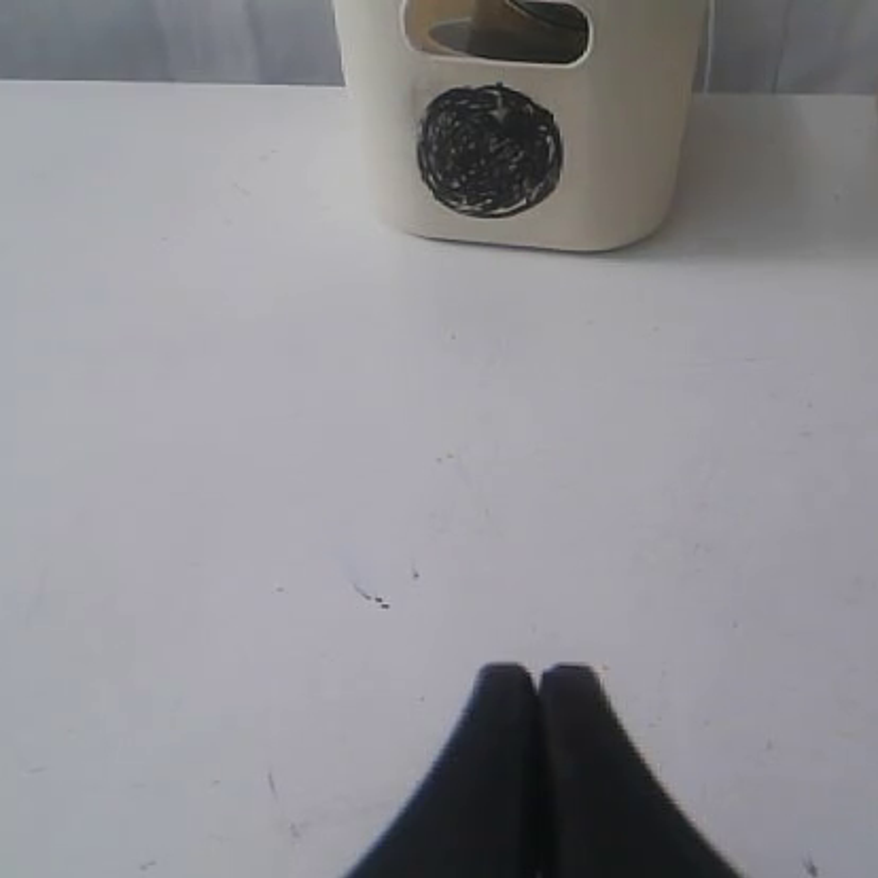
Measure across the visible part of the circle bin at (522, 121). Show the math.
Physical size ≈ 14.7 cm
Edges: (361, 125), (683, 125)
Size in pixels = 683 − 361 = 322 px
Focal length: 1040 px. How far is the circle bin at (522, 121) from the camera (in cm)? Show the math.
Depth = focal length × physical size ÷ size in pixels = 1040 × 14.7 ÷ 322 = 47.5 cm
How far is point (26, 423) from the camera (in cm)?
39.7
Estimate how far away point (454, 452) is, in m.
0.39
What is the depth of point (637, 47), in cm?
43.3
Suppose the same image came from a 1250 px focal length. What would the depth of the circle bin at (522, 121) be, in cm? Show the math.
Depth = focal length × physical size ÷ size in pixels = 1250 × 14.7 ÷ 322 = 57.1 cm
